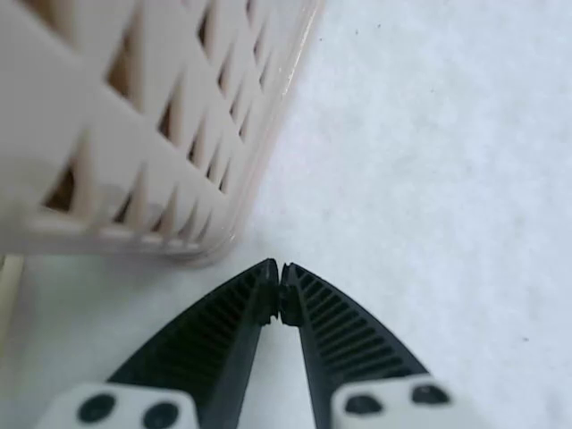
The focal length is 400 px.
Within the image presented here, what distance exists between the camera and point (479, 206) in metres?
0.140

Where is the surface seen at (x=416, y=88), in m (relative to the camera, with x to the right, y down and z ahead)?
(0.042, -0.045, 0.143)

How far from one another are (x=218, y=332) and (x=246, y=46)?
0.207 ft

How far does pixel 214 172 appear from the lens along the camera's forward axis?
0.095 m

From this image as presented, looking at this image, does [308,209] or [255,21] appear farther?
[308,209]

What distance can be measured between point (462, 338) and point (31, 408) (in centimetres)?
14.2

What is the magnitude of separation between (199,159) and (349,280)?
7.4 centimetres

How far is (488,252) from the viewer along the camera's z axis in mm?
139

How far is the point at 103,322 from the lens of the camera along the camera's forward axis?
132 millimetres

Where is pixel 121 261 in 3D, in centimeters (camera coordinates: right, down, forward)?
(-5.8, 1.5, 13.4)

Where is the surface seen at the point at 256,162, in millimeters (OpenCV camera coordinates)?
(-14, -17, 132)

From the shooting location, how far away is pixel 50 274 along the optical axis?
133 mm

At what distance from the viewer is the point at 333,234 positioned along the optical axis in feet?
0.450

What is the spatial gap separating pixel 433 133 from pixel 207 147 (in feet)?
0.295

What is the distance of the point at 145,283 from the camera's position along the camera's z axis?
0.437ft

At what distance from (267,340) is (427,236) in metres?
0.065

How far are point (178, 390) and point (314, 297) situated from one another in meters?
0.041

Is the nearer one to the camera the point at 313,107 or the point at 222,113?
the point at 222,113

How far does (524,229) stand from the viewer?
140 mm

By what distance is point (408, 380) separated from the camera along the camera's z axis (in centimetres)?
7.7
